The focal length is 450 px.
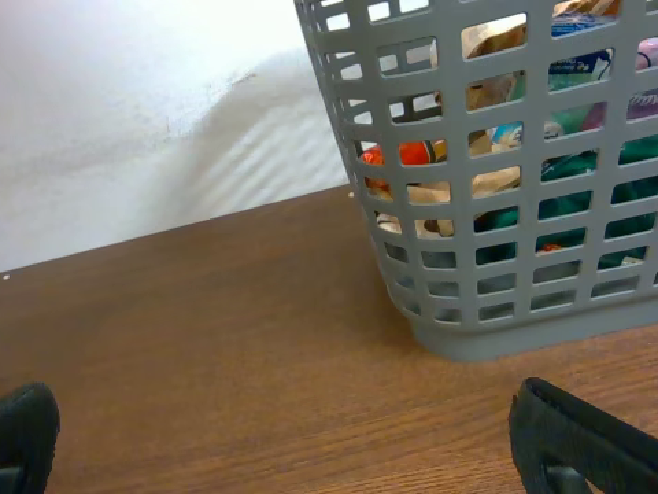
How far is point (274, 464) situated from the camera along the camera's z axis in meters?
0.28

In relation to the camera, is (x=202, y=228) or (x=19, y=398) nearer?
(x=19, y=398)

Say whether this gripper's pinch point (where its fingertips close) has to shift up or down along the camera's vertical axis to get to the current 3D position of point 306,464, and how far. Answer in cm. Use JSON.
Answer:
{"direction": "down", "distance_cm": 9.9}

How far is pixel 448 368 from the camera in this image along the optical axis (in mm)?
311

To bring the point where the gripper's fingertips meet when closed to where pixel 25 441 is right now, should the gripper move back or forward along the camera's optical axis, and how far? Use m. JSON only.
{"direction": "back", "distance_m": 0.022}

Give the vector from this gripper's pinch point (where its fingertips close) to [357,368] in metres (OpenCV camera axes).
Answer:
(0.027, 0.055, 0.234)

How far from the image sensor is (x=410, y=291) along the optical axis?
291 mm

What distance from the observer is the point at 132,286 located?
0.51 meters

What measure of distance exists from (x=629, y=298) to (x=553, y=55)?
170 mm

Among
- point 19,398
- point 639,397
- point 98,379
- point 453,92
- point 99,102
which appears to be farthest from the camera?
point 99,102

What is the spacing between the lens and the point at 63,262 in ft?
2.04

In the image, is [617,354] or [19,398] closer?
[19,398]

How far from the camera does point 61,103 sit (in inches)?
21.05

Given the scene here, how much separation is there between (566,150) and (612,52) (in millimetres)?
43

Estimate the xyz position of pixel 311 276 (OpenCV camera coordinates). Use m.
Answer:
(-0.018, 0.029, 0.447)

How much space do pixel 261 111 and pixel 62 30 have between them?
0.814 ft

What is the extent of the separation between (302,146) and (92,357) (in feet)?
1.17

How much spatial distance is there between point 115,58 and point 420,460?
1.748 feet

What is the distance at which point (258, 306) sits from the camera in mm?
423

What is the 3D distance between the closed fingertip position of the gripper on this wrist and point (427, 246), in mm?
173

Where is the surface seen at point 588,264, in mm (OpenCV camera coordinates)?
(146, 10, 259)

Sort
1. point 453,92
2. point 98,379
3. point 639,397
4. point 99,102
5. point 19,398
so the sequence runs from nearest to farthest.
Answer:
point 19,398 < point 453,92 < point 639,397 < point 98,379 < point 99,102

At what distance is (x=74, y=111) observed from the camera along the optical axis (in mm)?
541

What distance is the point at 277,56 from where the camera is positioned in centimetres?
53.5

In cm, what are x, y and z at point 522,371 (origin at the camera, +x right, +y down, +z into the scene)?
(12.5, 8.0, 29.6)

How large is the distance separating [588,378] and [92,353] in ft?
1.35
